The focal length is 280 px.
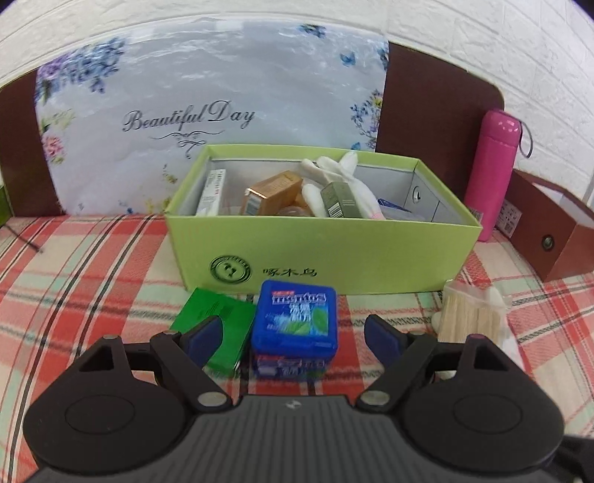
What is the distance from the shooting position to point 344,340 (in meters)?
0.22

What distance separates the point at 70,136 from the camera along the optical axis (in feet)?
0.88

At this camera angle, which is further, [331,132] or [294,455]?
[331,132]

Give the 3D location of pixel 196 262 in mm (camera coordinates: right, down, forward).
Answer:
(-80, 9, 221)

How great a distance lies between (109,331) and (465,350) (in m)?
0.26

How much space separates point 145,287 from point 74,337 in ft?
0.30

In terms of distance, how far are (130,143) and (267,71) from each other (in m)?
0.20

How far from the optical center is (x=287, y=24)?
23.2cm

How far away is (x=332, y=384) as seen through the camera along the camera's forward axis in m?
0.19

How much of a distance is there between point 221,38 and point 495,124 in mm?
362

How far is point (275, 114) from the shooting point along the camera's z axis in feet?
0.97

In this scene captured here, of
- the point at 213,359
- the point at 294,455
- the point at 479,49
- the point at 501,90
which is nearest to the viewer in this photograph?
the point at 294,455

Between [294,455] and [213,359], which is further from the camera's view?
[213,359]

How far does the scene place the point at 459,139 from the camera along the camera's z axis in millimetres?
323

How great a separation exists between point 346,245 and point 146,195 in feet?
0.95

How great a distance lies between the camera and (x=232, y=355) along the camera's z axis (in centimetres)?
18.4

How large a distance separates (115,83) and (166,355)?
0.34 m

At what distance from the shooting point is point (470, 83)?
10.65 inches

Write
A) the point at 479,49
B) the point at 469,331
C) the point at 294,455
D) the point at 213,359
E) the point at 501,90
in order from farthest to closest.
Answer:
the point at 501,90
the point at 479,49
the point at 469,331
the point at 213,359
the point at 294,455

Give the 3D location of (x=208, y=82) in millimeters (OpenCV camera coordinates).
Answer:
(-97, -194, 265)

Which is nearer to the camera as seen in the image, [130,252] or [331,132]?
[130,252]

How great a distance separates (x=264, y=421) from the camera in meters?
0.05

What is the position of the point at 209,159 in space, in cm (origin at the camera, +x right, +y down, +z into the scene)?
(-10.1, -11.1, 31.0)
